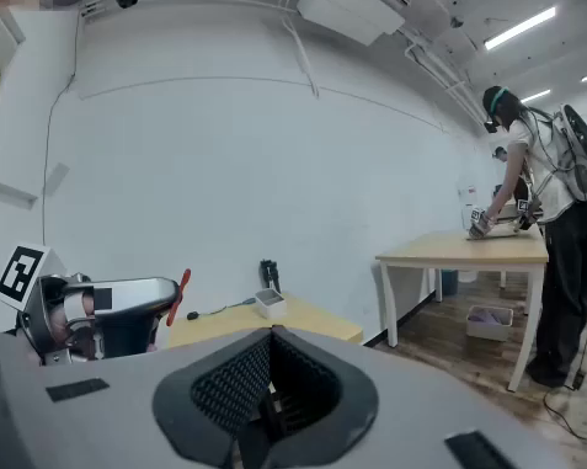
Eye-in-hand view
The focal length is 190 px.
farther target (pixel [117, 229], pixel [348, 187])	Pixel [348, 187]
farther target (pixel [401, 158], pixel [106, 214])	Pixel [401, 158]
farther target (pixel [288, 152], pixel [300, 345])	Pixel [288, 152]
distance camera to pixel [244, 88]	0.997 metres
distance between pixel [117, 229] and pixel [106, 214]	0.098 metres
